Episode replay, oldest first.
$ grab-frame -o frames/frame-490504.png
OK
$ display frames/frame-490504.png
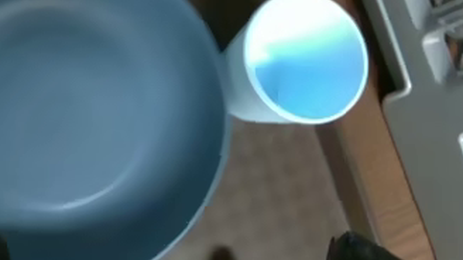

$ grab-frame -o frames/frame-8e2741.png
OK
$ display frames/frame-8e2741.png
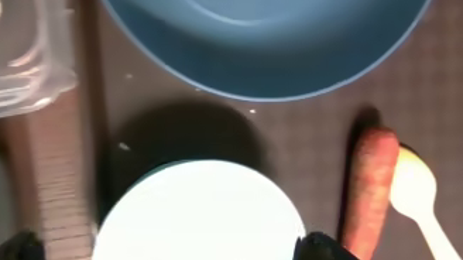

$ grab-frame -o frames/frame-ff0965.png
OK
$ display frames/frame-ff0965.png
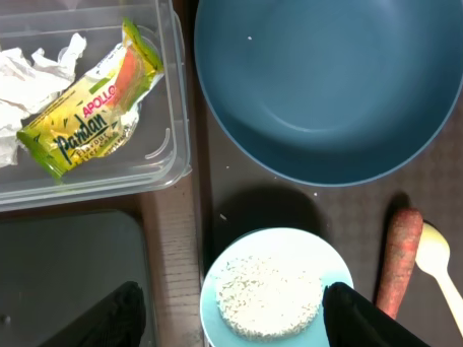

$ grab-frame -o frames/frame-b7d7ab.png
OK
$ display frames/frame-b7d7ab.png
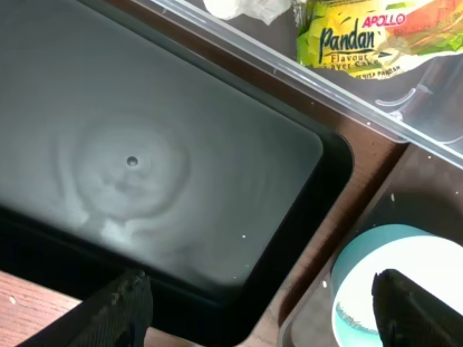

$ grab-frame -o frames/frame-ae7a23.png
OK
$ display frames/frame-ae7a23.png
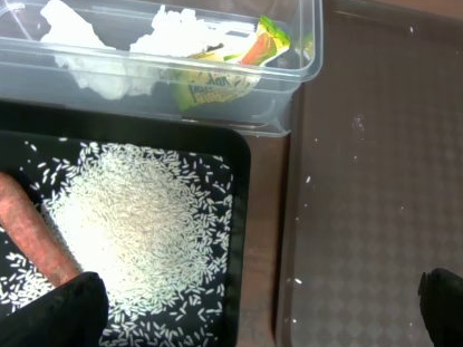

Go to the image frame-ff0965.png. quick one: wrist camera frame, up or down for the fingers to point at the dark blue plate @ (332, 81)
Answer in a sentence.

The gripper should go up.

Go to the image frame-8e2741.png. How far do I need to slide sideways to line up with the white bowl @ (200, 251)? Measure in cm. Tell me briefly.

For the white bowl @ (200, 251): 2.0 centimetres right.

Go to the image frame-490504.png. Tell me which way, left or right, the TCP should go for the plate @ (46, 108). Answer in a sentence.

It's left for the plate @ (46, 108).

